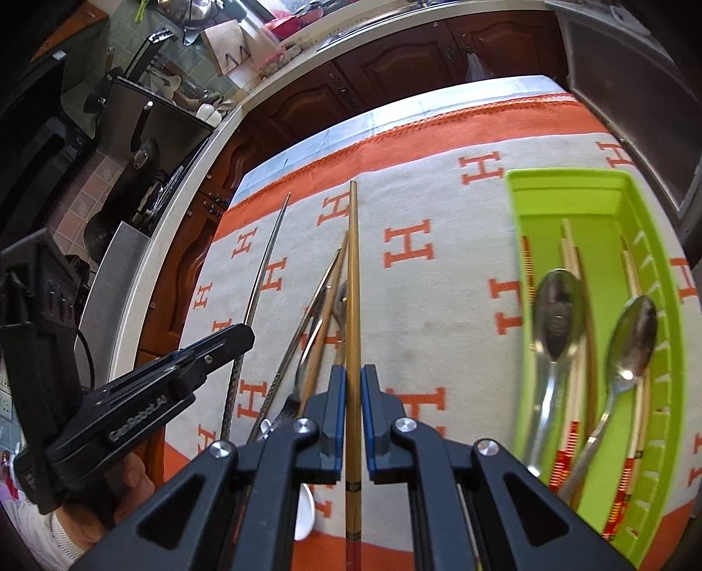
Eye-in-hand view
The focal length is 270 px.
how far away is point 200,369 from the camera in this shot
Answer:
0.120m
Which is nearer to the camera, would you say: the green tray at 565,189 or point 349,173?
Answer:
the green tray at 565,189
How much distance lies between the green tray at 565,189 and the wooden chopstick at 354,272, point to point?
Answer:
0.179m
